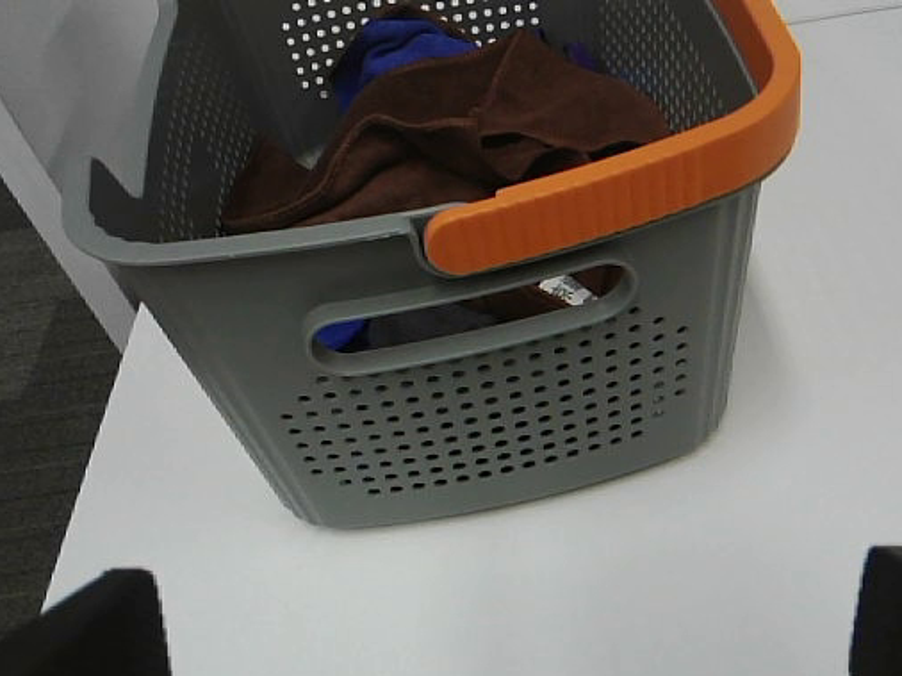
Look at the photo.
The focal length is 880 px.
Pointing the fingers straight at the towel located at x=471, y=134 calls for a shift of 1 cm to the left and 3 cm up.
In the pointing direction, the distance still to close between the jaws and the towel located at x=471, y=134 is 36 cm.
